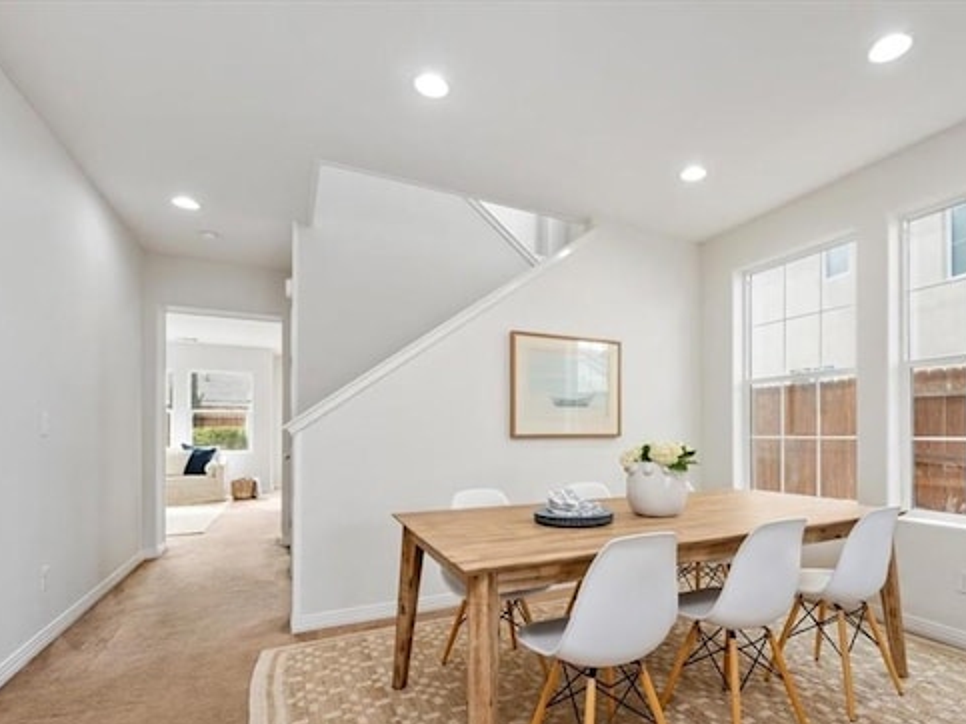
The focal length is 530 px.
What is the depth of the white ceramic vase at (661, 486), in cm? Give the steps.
Endpoints: (626, 488), (690, 488)
True size ≈ 27.8 cm
Apparent size = 690 − 626 = 64 px
Distance = focal length × true size ÷ apparent size = 530 × 27.8 ÷ 64 = 230.2 cm
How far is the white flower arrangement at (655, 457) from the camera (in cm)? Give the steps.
Endpoints: (622, 456), (697, 461)
True size ≈ 32.4 cm
Apparent size = √((697 − 622)² + (461 − 456)²) = 75 px
Distance = focal length × true size ÷ apparent size = 530 × 32.4 ÷ 75 = 229.0 cm
